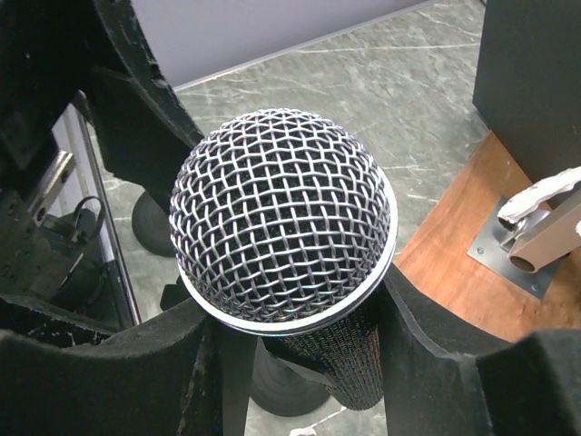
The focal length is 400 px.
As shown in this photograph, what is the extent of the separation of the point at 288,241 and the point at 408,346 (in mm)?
32

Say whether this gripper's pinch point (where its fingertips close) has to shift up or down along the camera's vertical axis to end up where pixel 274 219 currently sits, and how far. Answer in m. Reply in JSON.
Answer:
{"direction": "up", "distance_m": 0.018}

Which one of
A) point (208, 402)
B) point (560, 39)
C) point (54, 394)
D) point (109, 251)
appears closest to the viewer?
point (54, 394)

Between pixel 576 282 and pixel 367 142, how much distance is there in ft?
1.06

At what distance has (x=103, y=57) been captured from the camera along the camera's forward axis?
14.4 cm

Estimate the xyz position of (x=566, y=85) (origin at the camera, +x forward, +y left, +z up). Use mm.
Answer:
(324, -246, 118)

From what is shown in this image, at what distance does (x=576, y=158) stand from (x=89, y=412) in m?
0.45

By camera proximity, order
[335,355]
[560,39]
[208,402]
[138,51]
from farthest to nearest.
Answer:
1. [560,39]
2. [138,51]
3. [335,355]
4. [208,402]

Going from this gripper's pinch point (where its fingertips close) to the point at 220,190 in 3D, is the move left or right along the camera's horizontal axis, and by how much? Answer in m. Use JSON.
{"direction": "left", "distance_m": 0.026}

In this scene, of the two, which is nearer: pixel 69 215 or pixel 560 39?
pixel 560 39

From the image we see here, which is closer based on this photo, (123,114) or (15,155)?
(15,155)

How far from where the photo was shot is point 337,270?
3.38 inches

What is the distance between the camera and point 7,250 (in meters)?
0.15

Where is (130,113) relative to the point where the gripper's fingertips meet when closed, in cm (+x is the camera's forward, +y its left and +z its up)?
(1.3, 7.4, 5.9)

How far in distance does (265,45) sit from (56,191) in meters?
0.56

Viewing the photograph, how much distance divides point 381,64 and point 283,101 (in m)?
0.17

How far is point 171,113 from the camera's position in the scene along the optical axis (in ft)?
0.54

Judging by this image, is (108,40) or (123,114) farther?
(123,114)

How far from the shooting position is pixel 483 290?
0.44m

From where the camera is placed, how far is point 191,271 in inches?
3.59

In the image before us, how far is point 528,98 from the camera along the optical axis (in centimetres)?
39.8

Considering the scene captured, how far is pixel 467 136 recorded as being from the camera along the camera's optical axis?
0.55m

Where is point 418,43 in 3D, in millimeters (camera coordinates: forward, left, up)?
(630, -211, 290)

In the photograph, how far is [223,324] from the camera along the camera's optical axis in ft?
0.31

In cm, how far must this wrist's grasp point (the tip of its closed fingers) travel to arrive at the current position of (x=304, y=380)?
32.0

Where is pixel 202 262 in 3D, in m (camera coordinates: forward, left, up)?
(0.089, 0.019, -0.010)

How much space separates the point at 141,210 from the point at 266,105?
0.23 metres
